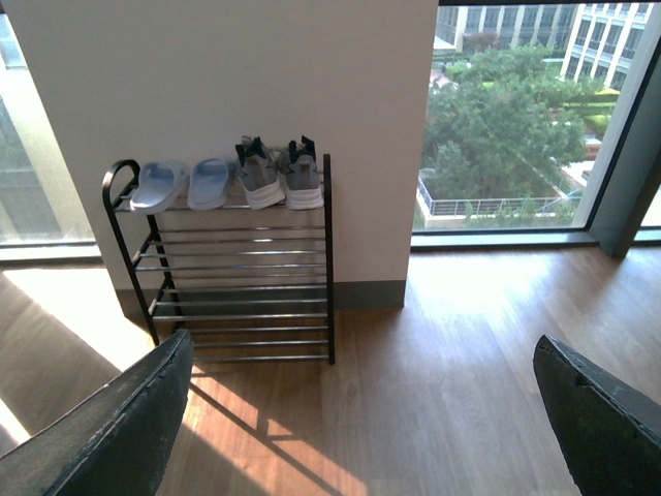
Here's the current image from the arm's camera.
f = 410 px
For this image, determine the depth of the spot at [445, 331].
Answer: Somewhere near 122.2 cm.
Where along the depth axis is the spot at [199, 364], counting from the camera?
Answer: About 111.3 cm from the camera.
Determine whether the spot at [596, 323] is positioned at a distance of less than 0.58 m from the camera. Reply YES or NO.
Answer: NO
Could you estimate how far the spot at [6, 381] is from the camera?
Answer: It's 105.5 cm away.
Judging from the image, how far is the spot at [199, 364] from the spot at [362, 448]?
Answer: Somewhere around 48.9 cm.
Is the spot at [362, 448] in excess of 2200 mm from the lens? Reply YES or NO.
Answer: NO
